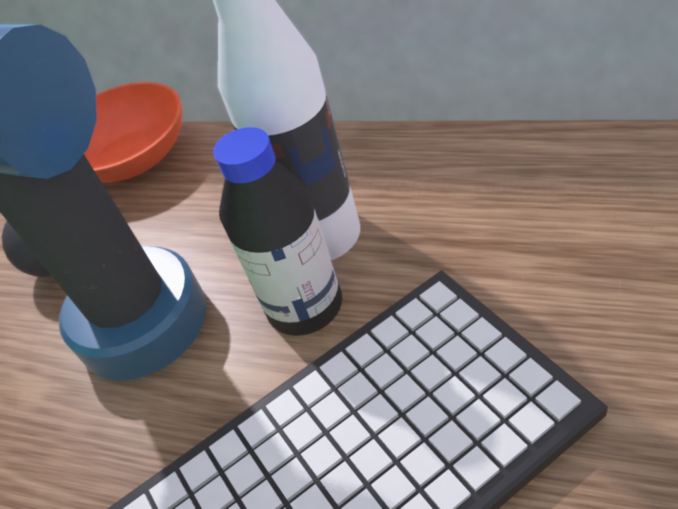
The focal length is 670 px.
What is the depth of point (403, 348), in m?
0.388
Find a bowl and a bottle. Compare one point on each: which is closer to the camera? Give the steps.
Bowl: pixel (133, 129), depth: about 62.3 cm
Bottle: pixel (276, 235), depth: about 36.4 cm
Compare the depths: 36.4 < 62.3
Answer: bottle
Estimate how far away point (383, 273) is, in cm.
45.2
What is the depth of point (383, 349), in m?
0.394
